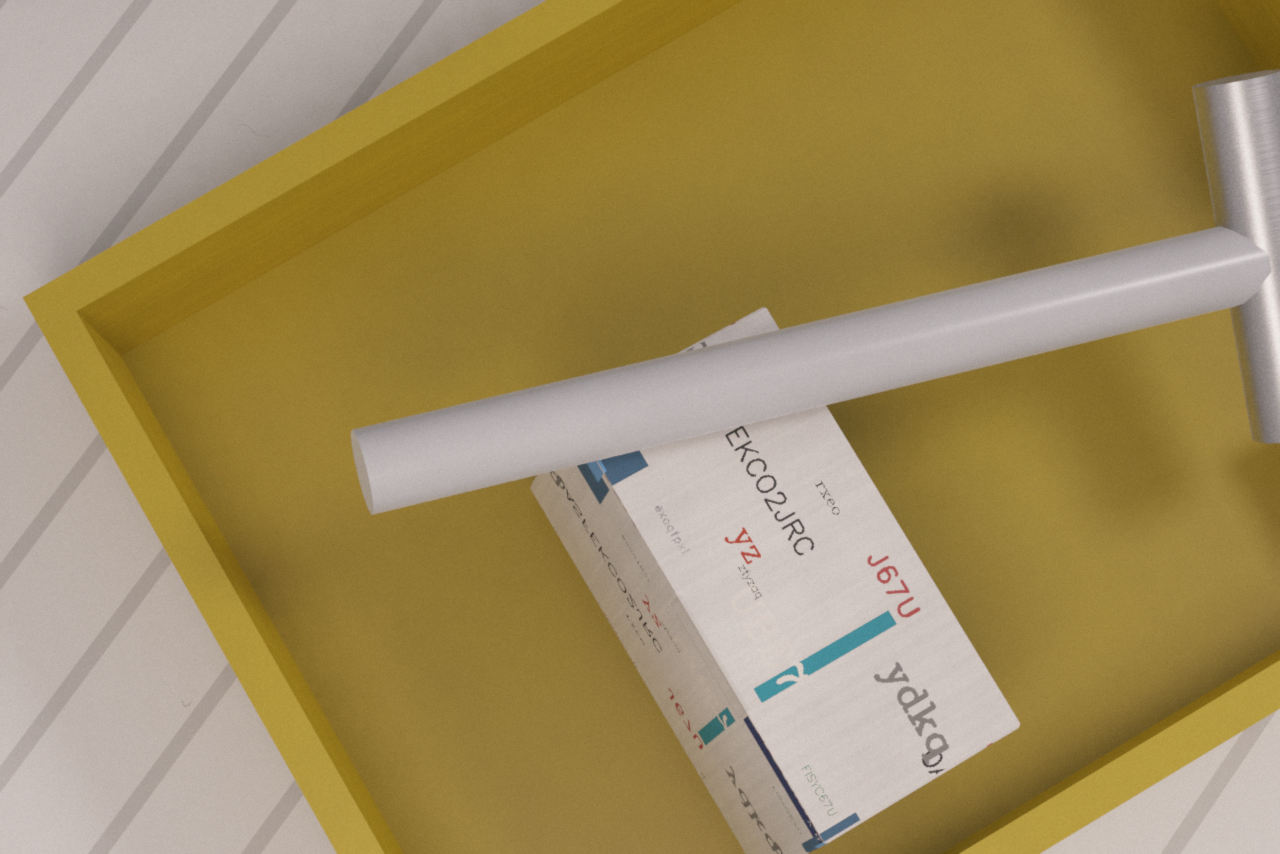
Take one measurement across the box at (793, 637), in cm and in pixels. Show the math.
Physical span ≈ 12.1 cm
Opposite edges: (678, 441), (891, 803)
Apparent span = √((891 - 678)² + (803 - 441)²) = 420 px
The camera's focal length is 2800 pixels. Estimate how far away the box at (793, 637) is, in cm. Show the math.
Depth = focal length × physical span / apparent span = 2800 × 12.1 / 420 = 80.7 cm
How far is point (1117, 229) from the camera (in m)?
0.929
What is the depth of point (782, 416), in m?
0.826
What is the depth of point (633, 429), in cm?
79.6
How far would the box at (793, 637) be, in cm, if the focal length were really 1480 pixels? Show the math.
Depth = focal length × physical span / apparent span = 1480 × 12.1 / 420 = 42.6 cm
